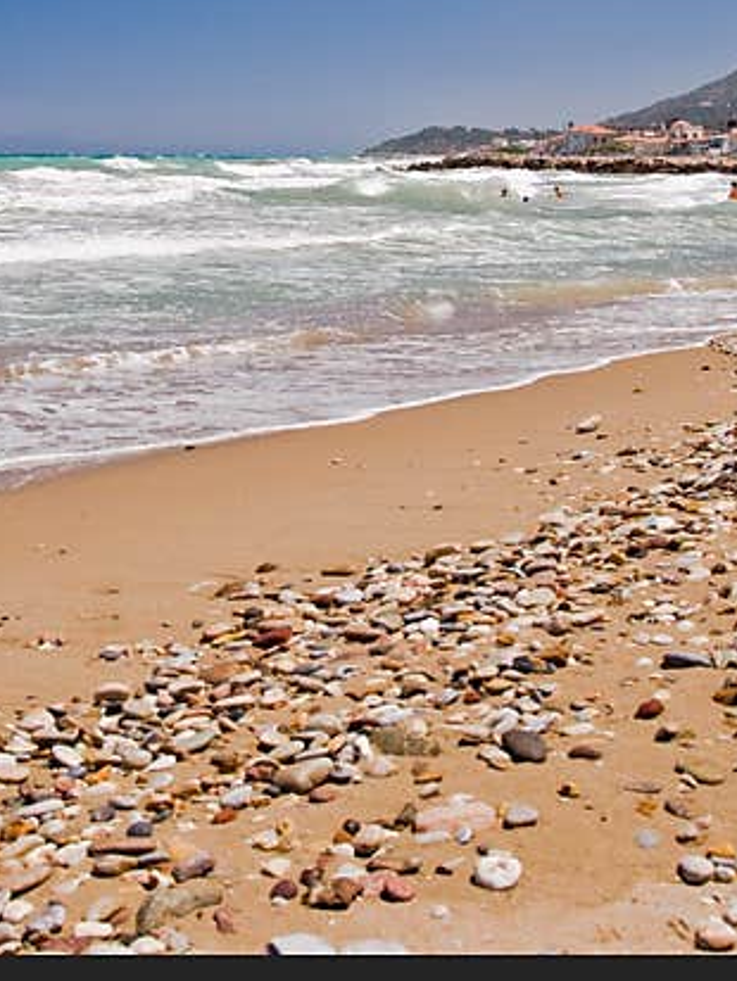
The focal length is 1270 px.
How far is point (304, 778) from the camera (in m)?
3.619
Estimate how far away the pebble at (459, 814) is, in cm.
331.1
